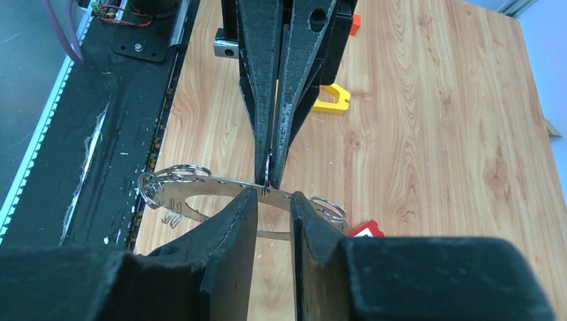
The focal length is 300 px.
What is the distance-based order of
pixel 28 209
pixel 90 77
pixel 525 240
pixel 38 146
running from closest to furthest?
pixel 28 209
pixel 38 146
pixel 90 77
pixel 525 240

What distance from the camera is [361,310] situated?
0.030m

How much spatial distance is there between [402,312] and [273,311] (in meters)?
0.371

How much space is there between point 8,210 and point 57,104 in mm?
133

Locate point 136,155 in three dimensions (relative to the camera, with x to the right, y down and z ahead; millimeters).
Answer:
(-185, -6, 377)

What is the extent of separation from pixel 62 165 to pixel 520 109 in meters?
0.790

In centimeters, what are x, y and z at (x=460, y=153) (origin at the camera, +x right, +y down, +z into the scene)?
(31.0, -1.2, 52.1)

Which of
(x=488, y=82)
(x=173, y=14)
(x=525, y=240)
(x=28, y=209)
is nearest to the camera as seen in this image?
(x=28, y=209)

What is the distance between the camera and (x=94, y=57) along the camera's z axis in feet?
1.318

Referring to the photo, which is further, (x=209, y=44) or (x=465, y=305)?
(x=209, y=44)

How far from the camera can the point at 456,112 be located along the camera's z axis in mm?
552

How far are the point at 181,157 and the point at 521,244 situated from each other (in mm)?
553

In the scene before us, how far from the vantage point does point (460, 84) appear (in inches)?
22.84

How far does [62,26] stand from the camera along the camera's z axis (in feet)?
1.327

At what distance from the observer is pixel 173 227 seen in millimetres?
357

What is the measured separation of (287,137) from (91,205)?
0.308 metres

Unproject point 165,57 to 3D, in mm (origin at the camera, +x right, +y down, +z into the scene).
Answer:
(-169, -149, 430)

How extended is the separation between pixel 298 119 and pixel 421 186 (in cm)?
37.5

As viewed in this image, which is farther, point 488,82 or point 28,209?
point 488,82

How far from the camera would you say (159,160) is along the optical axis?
0.383m

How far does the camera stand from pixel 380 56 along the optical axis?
54.8 centimetres

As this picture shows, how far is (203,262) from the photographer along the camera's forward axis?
0.064m

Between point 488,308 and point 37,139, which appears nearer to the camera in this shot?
point 488,308
